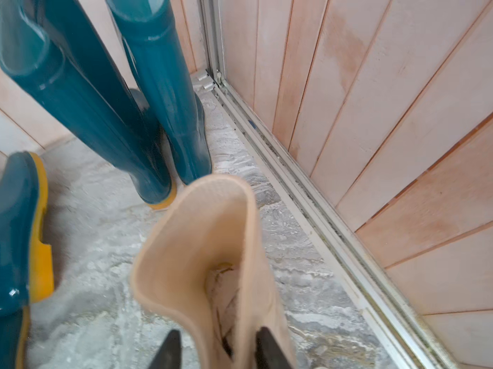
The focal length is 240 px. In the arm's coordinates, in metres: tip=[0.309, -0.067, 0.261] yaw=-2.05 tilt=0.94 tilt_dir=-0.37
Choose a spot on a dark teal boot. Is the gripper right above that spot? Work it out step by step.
Dark teal boot: pixel (146, 24)
Spot straight below the gripper: (248, 338)
Gap right in the image: about -0.050 m
Gap up in the image: about 0.179 m
Image right, in the arm's axes = (cos(yaw), sin(yaw)) = (cos(-2.05), sin(-2.05)) = (-0.461, -0.887)
Image up, in the arm's axes = (-sin(yaw), cos(yaw)) = (0.887, -0.461)
Move = gap right * image right + gap up * image up = -0.050 * (-0.461, -0.887) + 0.179 * (0.887, -0.461) = (0.182, -0.038) m
New position = tip + move = (0.309, -0.067) + (0.182, -0.038) = (0.491, -0.105) m
Length of the move = sqrt(0.182^2 + (-0.038)^2) = 0.186 m
Lined up (within 0.02 m)? 0.186 >= 0.02, so no
